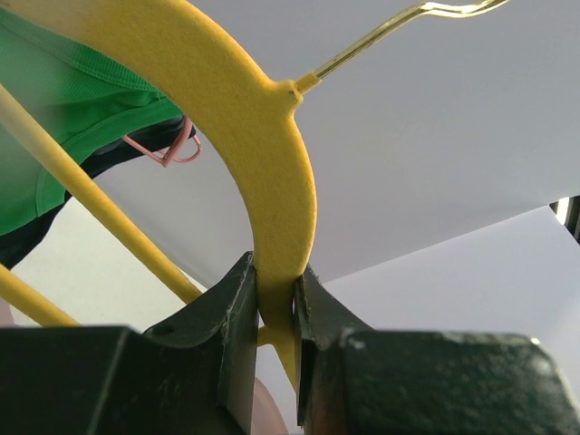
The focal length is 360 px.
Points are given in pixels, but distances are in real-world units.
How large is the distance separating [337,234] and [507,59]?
0.52 metres

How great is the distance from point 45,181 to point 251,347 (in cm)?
28.0

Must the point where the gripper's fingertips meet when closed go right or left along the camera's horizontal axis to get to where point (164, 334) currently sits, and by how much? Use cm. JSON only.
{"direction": "left", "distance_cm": 1.9}

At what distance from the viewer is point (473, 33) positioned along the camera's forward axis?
0.58 m

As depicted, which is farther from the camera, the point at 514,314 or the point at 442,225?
the point at 442,225

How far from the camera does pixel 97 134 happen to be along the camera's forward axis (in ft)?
0.92

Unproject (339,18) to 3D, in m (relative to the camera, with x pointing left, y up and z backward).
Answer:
(-0.080, 0.317, -0.551)

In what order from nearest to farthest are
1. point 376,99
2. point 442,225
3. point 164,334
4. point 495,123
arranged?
1. point 164,334
2. point 376,99
3. point 495,123
4. point 442,225

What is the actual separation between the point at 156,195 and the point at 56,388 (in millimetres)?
830

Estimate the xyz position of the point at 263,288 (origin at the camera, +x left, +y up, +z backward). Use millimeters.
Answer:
(8, -23, -122)

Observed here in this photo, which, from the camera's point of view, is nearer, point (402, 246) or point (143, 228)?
point (143, 228)

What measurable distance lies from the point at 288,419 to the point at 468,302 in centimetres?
54.0

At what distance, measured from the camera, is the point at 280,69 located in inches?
23.76

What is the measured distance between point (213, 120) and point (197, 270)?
0.96 metres

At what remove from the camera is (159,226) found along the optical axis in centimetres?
88.4

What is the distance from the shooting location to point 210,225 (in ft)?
2.94

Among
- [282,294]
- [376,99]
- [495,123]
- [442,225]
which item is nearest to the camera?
[282,294]

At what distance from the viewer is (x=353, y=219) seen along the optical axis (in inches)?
35.57

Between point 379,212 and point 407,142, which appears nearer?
point 407,142

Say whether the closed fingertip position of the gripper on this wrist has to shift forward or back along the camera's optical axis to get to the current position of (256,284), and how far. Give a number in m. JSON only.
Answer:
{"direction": "back", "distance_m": 0.033}

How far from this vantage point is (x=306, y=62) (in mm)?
598

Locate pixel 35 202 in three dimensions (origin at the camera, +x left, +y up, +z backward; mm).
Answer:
(222, 17, -311)

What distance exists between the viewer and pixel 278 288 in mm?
122

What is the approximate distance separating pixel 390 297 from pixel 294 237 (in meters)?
0.93

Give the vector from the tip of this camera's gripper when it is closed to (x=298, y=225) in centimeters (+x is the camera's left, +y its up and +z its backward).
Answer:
(-0.8, 1.6, 3.9)

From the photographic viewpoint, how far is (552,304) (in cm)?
79.4

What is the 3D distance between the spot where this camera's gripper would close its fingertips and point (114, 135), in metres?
0.21
